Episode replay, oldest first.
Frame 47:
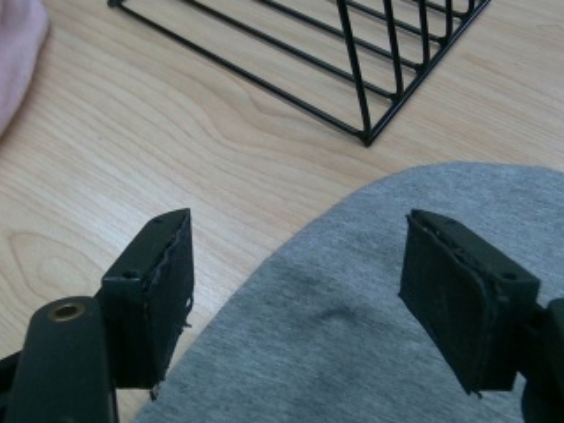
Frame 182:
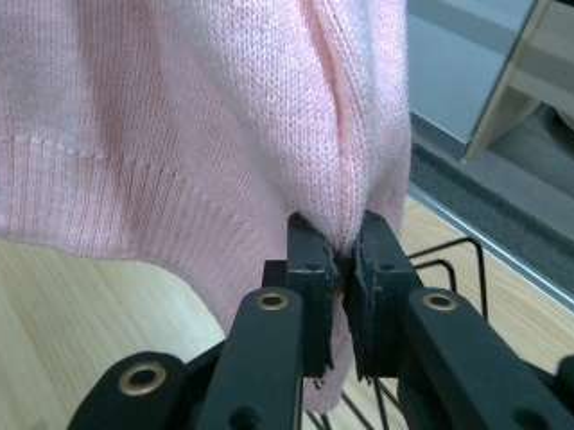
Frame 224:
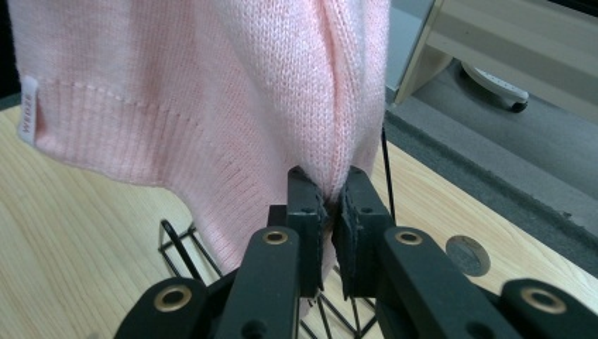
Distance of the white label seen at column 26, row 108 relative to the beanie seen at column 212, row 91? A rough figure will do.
around 4in
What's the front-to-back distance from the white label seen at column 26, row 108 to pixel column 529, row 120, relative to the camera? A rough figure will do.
around 53in
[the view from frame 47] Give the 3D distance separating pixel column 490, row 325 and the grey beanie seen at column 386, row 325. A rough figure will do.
around 3in
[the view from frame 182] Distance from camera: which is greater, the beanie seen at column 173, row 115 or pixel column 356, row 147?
the beanie seen at column 173, row 115
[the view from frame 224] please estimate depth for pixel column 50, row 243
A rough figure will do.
around 12in
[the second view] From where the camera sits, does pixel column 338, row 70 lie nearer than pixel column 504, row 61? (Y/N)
Y
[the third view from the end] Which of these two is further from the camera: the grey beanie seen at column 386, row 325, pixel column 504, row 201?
pixel column 504, row 201
